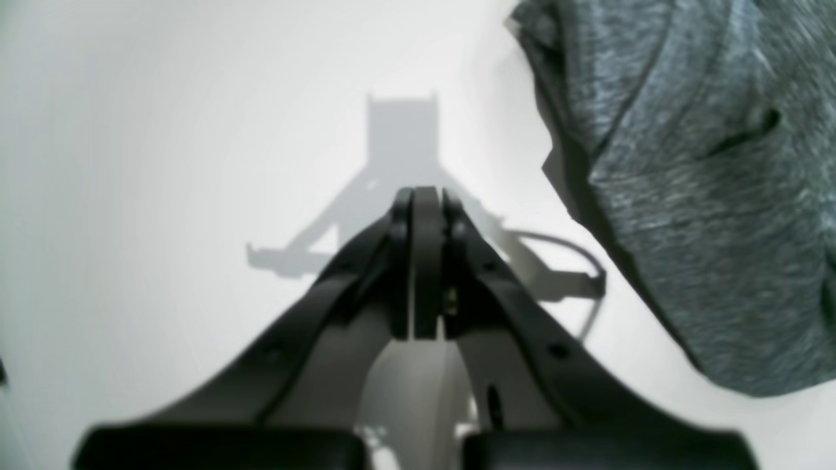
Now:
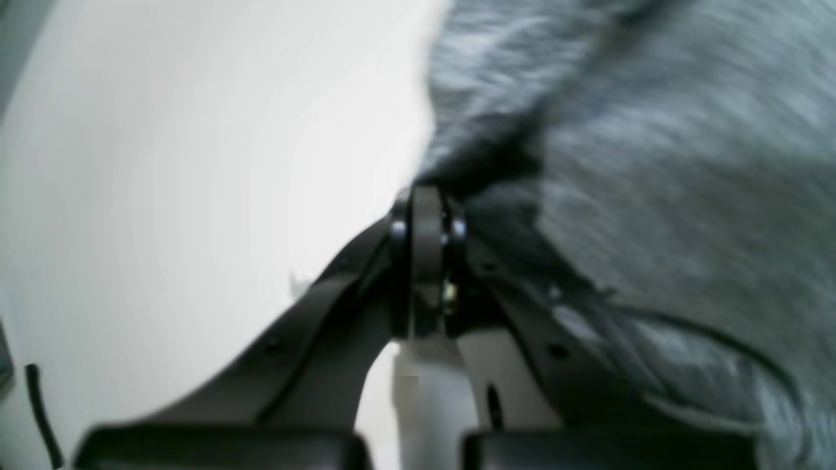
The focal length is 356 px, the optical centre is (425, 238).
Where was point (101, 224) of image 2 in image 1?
[108, 119]
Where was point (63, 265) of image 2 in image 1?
[38, 156]
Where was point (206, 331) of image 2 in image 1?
[239, 264]
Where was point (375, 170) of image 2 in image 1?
[489, 138]
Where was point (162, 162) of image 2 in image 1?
[213, 67]
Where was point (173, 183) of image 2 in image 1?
[225, 94]
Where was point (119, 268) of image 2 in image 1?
[127, 175]
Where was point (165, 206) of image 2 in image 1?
[209, 118]
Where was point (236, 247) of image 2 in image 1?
[300, 181]
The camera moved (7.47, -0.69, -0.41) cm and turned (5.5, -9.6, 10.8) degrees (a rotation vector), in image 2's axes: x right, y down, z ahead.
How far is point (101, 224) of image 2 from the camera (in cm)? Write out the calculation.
Same point in image 1: (108, 119)
Lens distortion: small
Without the rotation = (108, 119) rotated by (-5.5, 9.6, -10.8) degrees = (195, 215)
Disparity in x = 195 − 101 = 94 px
Pixels from centre = 195 − 425 = -230 px
Depth = (focal length × move right − pixels from centre × move ahead) ÷ disparity = (356 × 7.47 − (-230) × (-0.41)) ÷ 94 = (2659.32 − 94.3) ÷ 94 = 2565.02 ÷ 94 = 27.3 cm
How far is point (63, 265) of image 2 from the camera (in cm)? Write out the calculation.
Same point in image 1: (38, 156)
Lens distortion: too large to triangulate
Depth by eye ≈ 30.0 cm
